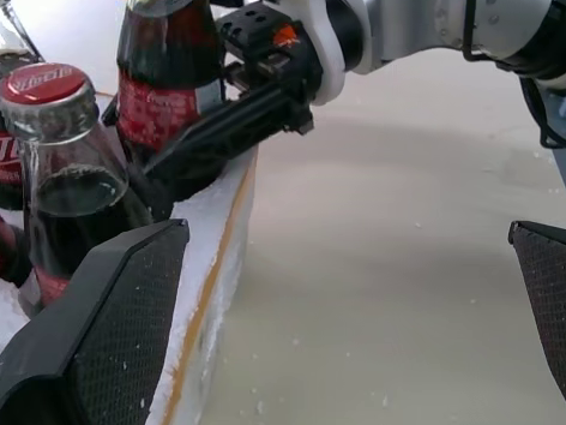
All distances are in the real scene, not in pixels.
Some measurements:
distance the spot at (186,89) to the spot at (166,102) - 11 mm.
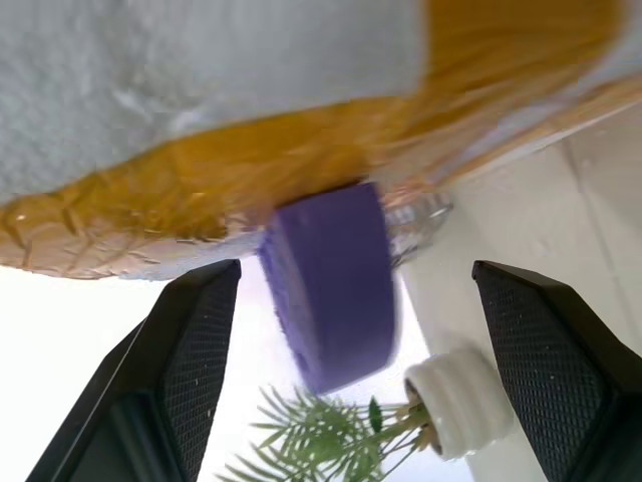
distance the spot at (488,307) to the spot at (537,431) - 31 mm.
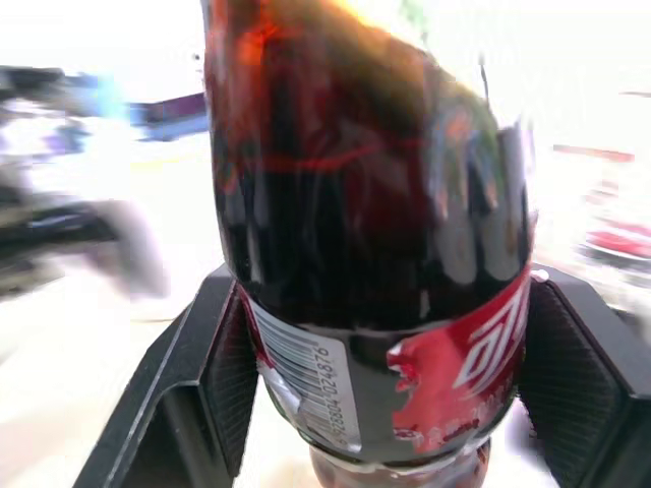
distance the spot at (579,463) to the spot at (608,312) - 24 mm.
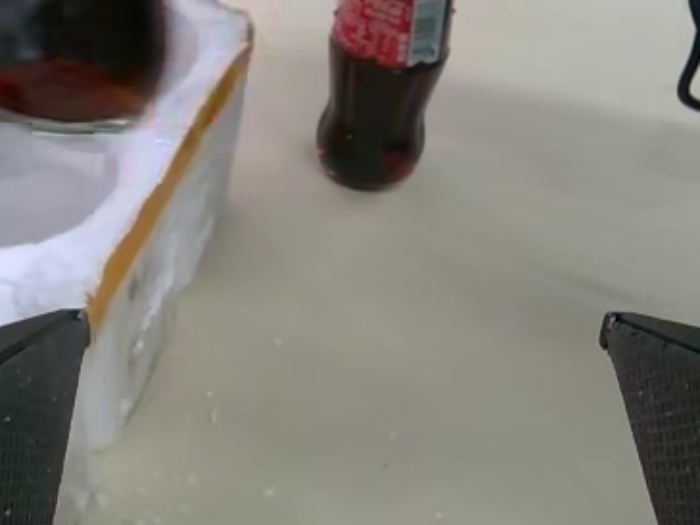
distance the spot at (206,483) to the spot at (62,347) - 193 mm.
